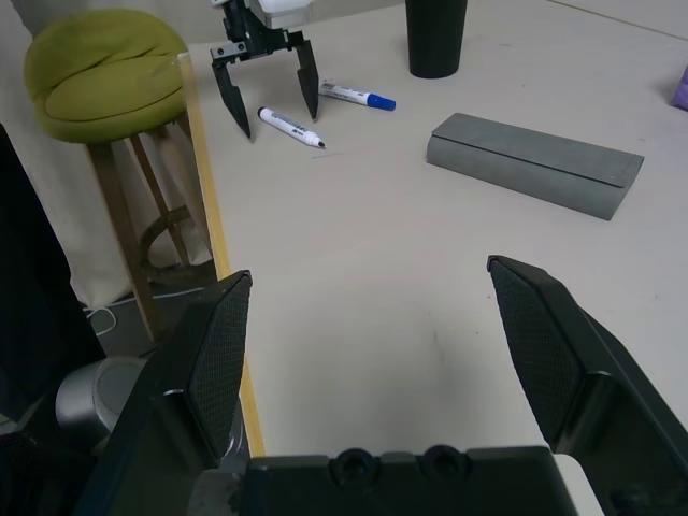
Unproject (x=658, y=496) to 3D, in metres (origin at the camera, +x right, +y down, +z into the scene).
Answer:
(0.051, 0.038, 0.067)

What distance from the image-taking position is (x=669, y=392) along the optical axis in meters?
0.21

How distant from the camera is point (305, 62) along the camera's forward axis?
1.431 ft

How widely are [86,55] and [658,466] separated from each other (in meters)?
1.11

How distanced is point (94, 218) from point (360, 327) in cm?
119.9

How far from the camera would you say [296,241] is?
1.075 feet

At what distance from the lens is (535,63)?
20.34 inches

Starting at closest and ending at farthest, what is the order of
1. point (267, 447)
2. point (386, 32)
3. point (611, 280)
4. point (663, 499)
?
point (663, 499), point (267, 447), point (611, 280), point (386, 32)

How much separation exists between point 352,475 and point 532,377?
2.37 inches

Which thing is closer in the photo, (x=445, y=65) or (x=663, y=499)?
(x=663, y=499)

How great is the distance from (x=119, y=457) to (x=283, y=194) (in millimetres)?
322

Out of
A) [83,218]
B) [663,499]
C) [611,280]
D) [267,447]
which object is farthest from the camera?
[83,218]

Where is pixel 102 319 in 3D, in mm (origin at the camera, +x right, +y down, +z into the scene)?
(-747, 198, 1321)

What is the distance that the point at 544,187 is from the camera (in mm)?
322

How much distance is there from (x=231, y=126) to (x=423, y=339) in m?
0.35

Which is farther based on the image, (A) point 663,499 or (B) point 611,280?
(B) point 611,280

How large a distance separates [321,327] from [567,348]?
0.19 m

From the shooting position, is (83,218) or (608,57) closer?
(608,57)

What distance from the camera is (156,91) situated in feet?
2.60

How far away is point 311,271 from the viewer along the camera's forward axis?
11.89 inches

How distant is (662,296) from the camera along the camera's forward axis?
9.93 inches

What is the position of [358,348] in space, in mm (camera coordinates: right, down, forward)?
(12, 54, 251)

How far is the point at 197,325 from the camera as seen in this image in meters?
0.10
